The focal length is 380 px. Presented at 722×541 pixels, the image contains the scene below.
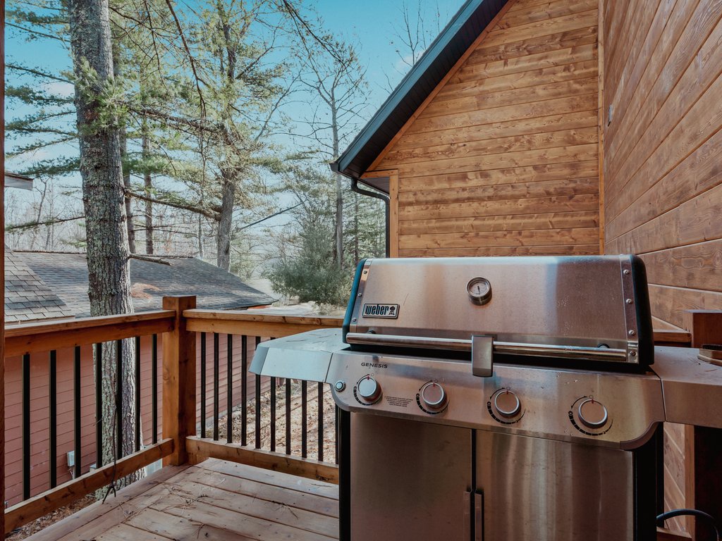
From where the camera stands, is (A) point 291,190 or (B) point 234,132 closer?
(B) point 234,132

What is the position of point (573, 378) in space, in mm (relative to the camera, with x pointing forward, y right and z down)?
(867, 484, 246)

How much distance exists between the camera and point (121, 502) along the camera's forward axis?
210cm

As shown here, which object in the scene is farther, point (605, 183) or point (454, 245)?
point (454, 245)

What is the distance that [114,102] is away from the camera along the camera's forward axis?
14.5 ft

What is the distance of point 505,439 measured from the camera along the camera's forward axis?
100 centimetres

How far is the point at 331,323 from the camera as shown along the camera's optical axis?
6.88 feet

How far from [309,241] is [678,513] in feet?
35.3

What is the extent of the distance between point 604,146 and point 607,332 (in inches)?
128

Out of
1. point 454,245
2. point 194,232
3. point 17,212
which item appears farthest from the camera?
point 194,232

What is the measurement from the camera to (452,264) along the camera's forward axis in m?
1.15

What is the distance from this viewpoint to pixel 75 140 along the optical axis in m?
7.96

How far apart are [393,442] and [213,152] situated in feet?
26.4

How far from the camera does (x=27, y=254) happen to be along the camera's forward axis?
760cm

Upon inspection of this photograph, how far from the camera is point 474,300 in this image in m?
1.07

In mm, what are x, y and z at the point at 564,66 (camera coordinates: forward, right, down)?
(3787, 2022, -2029)

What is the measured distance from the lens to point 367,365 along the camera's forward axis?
1.08m

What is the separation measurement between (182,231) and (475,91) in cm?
937

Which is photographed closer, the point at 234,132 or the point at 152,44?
the point at 152,44

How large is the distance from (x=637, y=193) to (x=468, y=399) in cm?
194

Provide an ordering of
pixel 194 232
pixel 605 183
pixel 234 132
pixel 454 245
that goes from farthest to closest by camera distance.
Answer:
pixel 194 232
pixel 234 132
pixel 454 245
pixel 605 183

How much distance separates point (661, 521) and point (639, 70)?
7.09 ft

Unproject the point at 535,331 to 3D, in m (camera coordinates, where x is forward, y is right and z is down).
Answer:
(0.97, 0.45, 0.16)
